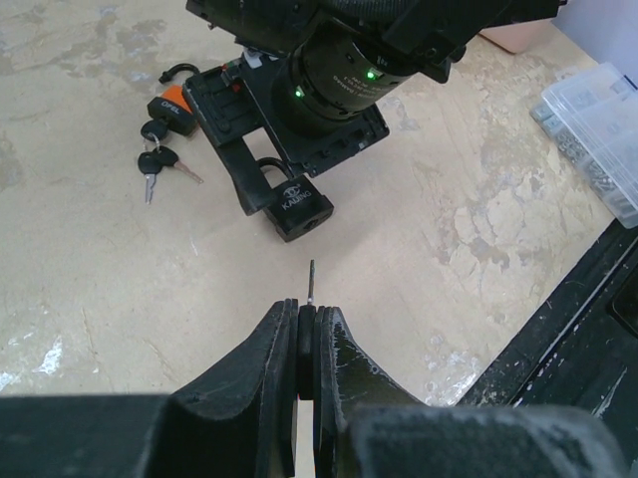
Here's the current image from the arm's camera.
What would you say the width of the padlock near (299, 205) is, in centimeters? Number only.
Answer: 5.5
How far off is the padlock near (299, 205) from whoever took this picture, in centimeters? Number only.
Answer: 40.8
